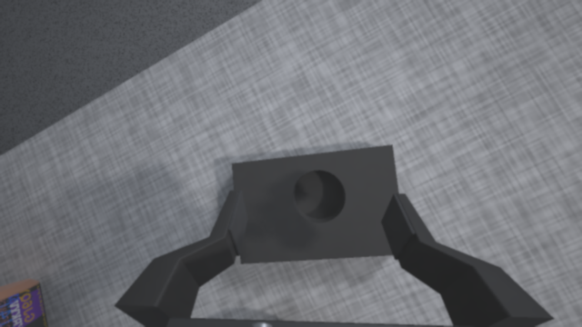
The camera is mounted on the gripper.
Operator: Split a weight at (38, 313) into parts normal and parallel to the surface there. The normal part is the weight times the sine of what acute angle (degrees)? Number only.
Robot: 37
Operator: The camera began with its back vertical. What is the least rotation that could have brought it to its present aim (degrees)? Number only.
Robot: 83
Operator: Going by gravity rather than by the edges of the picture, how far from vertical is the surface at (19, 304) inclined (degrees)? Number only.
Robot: 14
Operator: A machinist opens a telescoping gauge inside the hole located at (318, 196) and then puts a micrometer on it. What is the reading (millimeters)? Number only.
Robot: 33
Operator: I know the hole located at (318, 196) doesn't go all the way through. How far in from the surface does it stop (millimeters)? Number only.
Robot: 12
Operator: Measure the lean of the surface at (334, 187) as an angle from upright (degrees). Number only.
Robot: 90
